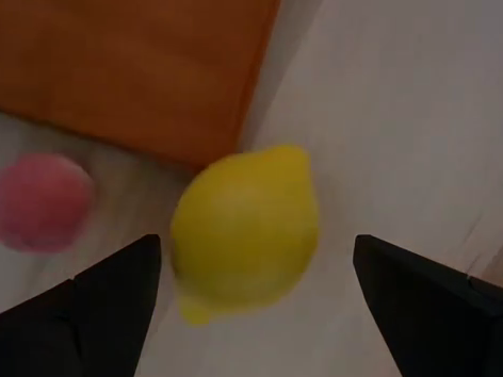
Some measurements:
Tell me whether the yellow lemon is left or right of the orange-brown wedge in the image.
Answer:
right
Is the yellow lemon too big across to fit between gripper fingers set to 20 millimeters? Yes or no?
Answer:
yes
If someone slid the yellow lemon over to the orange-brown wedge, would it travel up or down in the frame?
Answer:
up
